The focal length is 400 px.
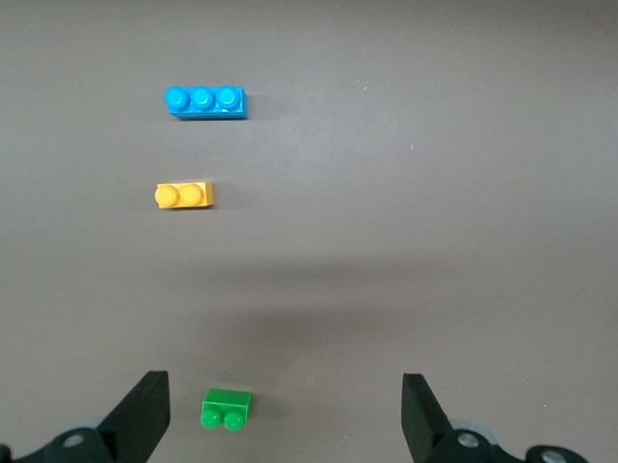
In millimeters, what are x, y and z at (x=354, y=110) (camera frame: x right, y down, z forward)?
(62, -164, 534)

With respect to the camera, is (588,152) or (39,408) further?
(39,408)

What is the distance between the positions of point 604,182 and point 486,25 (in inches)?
10.76

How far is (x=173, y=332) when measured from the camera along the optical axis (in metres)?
0.565

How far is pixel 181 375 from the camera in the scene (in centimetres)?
57.2

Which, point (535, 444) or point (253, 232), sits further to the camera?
point (535, 444)

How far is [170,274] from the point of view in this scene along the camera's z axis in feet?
1.825

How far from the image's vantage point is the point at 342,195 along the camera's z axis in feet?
1.790

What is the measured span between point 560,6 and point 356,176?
0.352 metres

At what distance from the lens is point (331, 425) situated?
0.581m

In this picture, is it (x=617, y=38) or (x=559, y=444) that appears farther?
(x=559, y=444)

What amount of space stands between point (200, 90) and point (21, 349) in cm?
45.2

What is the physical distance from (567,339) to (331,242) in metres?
0.376

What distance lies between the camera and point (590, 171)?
54.3cm

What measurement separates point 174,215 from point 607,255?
0.616 metres

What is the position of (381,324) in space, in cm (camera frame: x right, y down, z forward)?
(10.4, 13.3, 56.5)

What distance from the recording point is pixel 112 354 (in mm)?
569

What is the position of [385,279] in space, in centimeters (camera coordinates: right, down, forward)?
(10.8, 6.8, 55.8)

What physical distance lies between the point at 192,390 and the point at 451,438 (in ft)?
1.767

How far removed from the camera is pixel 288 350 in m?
0.568

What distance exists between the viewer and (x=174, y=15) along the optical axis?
1.707 ft
